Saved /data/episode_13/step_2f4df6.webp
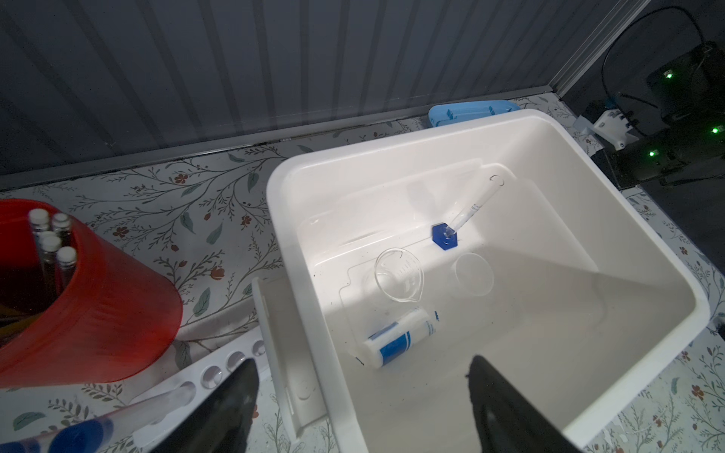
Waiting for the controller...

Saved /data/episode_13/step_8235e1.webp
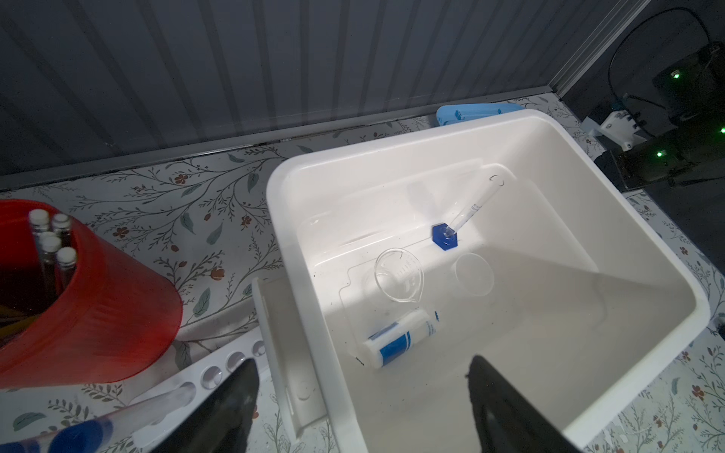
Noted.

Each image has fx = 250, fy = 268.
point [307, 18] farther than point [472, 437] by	4.5 centimeters.
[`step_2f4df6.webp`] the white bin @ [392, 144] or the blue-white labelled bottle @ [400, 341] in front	The white bin.
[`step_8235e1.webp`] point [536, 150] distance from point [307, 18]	32.9 centimeters.
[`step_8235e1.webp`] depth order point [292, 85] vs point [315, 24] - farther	Point [292, 85].
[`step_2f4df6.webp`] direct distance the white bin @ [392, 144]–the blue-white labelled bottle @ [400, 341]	19.9 centimeters.
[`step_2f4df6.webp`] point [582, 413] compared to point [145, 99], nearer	Point [582, 413].
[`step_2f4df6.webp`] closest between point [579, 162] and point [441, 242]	Point [579, 162].
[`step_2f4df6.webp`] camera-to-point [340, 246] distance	34.7 centimeters.
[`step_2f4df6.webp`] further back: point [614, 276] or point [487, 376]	Point [614, 276].
